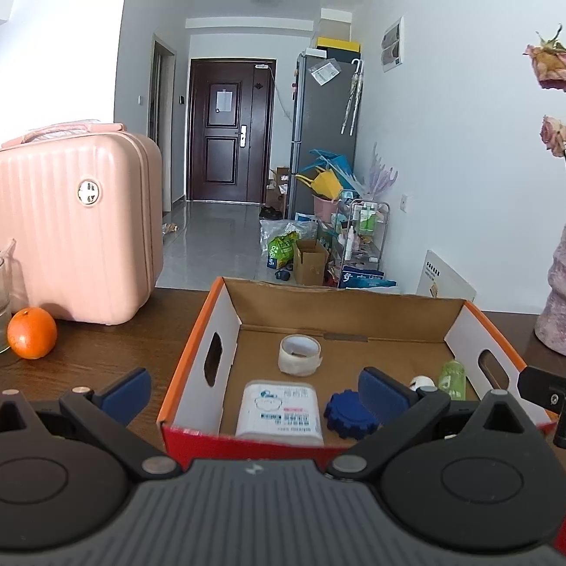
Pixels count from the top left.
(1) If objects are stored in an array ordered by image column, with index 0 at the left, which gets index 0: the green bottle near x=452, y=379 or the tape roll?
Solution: the tape roll
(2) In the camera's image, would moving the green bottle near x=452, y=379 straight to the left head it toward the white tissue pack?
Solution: yes
